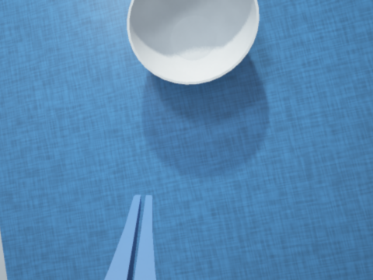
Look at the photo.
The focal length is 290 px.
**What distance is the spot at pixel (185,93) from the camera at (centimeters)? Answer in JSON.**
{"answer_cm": 42.0}

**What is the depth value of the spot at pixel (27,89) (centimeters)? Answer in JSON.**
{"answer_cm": 44.0}

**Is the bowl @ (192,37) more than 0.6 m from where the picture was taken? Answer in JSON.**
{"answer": false}

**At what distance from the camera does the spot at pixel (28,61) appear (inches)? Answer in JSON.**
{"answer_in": 17.4}

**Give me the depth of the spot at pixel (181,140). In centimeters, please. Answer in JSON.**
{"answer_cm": 41.6}

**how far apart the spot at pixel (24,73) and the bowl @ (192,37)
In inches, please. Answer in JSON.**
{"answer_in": 10.6}

